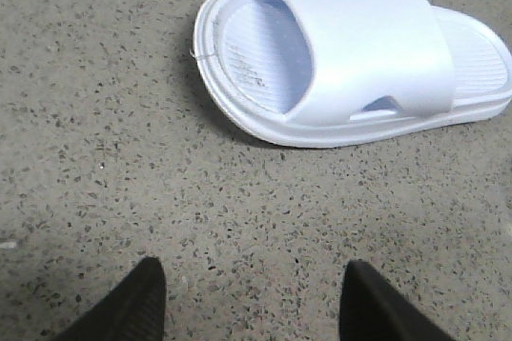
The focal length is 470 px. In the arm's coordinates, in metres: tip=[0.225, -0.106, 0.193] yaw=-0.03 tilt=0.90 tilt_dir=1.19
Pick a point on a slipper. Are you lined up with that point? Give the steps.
Slipper: pixel (343, 59)
Where the gripper would land if it went straight down: (164, 328)
Gap right in the picture ≈ 0.057 m
Gap up in the picture ≈ 0.116 m
Picture right, in the arm's axes = (cos(yaw), sin(yaw)) = (cos(-0.03), sin(-0.03)) = (1.000, -0.030)
Picture up, in the arm's axes = (-sin(yaw), cos(yaw)) = (0.030, 1.000)
Move = gap right * picture right + gap up * picture up = 0.057 * (1.000, -0.030) + 0.116 * (0.030, 1.000) = (0.060, 0.114) m
Target = tip + move = (0.225, -0.106) + (0.060, 0.114) = (0.285, 0.008) m
Length of the move = sqrt(0.060^2 + 0.114^2) = 0.129 m
Lined up (within 0.02 m)? 0.129 >= 0.02, so no
